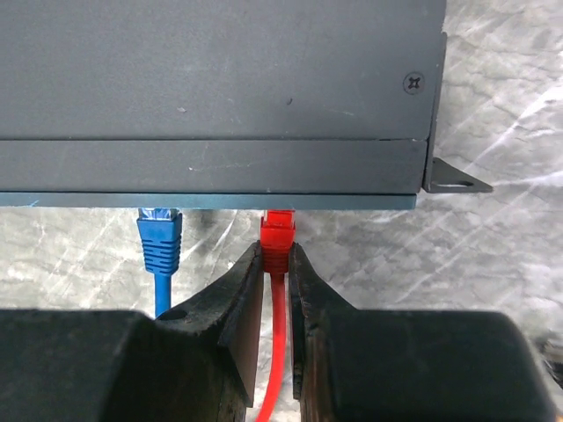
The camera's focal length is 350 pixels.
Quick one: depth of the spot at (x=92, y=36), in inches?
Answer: 3.5in
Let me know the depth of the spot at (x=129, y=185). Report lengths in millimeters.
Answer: 101mm
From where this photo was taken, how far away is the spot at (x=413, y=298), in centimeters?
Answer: 15.9cm
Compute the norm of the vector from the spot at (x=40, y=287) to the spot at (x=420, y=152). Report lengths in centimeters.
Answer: 18.1cm
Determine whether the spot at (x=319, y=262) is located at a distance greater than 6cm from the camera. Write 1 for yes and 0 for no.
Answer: 1
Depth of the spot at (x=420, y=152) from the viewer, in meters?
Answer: 0.094m
